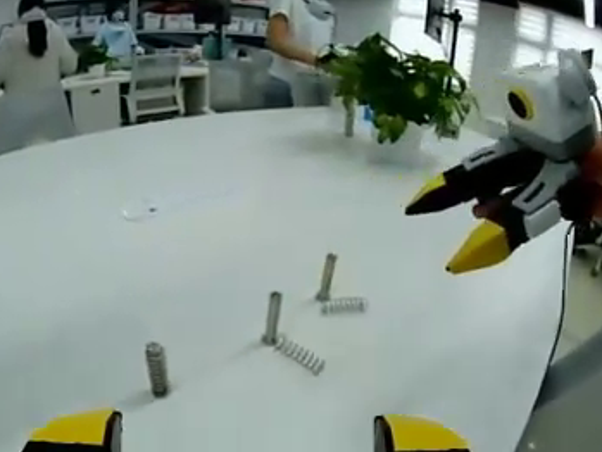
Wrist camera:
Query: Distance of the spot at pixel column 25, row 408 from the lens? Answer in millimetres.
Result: Approximately 214 millimeters.
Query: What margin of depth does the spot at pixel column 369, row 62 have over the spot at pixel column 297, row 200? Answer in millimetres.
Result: By about 179 millimeters.
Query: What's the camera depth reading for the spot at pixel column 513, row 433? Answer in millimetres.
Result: That's 265 millimeters.
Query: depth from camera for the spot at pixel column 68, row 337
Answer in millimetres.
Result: 296 millimeters, roughly.
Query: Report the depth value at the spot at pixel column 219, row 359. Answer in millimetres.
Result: About 313 millimeters.
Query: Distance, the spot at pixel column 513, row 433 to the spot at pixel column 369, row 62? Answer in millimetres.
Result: Around 816 millimeters, point to point.
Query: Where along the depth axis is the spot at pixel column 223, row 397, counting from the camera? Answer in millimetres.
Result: I'd say 277 millimeters.
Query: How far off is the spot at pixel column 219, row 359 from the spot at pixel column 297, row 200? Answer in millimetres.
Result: Roughly 380 millimeters in a straight line.
